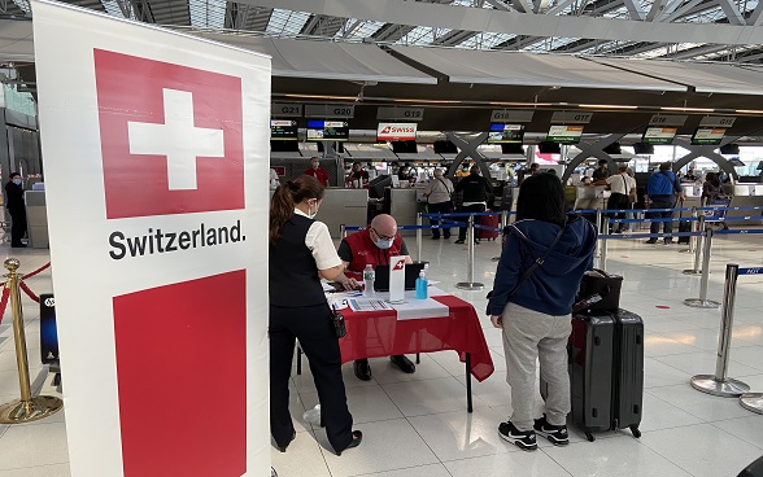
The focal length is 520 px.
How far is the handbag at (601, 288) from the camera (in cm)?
319.9
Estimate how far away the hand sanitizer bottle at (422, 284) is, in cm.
351.6
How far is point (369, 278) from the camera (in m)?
3.562
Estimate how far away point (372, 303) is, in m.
3.355
